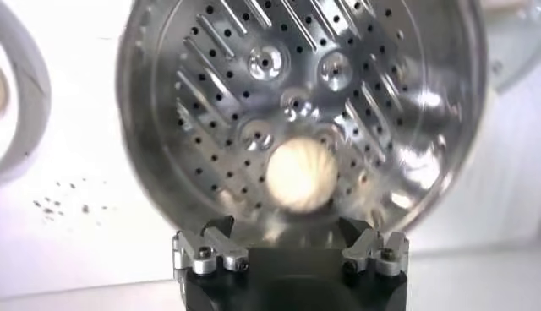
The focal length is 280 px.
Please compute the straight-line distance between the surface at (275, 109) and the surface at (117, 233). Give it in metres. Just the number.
0.356
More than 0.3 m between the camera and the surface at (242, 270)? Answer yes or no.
No
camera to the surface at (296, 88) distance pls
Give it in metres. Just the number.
0.325
